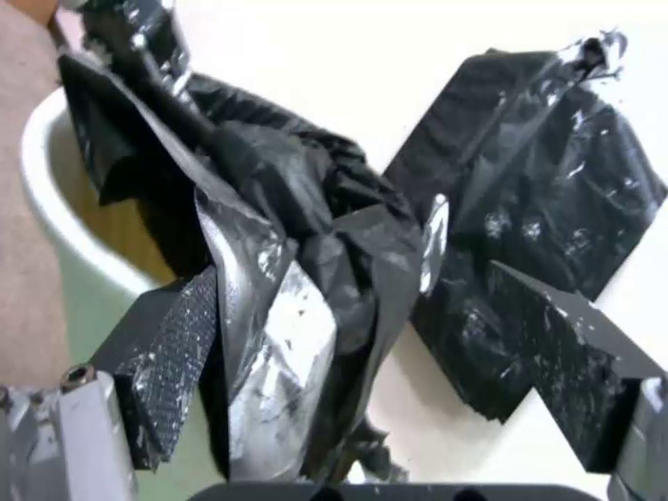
Between pixel (356, 23) and pixel (500, 398), the one that lies farther from the camera is pixel (356, 23).
Pixel (582, 32) sits 46.5 centimetres from the camera.
Measured from the camera, the closer of pixel (504, 429) and pixel (637, 314) is pixel (637, 314).
The Euclidean distance from pixel (504, 429) to pixel (582, 32) measures 43.2 centimetres.
Measured point to point, pixel (500, 398) and pixel (637, 314) are 18.2 centimetres apart.
The depth at pixel (551, 256) is 42.3 centimetres.
A string stretched from pixel (356, 23) to pixel (551, 256) would measure 47.3 centimetres.
